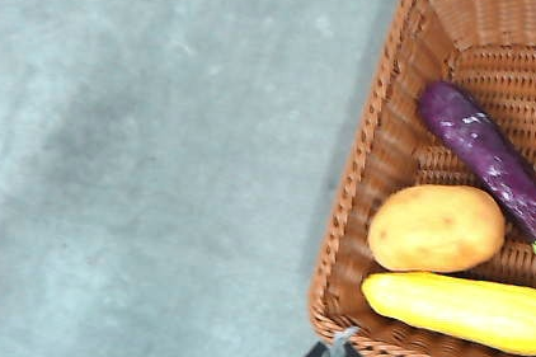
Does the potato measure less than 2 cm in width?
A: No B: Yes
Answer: A
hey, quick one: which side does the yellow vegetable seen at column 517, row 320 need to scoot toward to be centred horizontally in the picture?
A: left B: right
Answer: A
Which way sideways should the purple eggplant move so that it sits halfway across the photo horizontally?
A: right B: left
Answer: B
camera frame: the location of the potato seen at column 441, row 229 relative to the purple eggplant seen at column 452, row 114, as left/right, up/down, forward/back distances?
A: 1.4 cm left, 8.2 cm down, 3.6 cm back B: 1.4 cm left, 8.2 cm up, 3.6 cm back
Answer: A
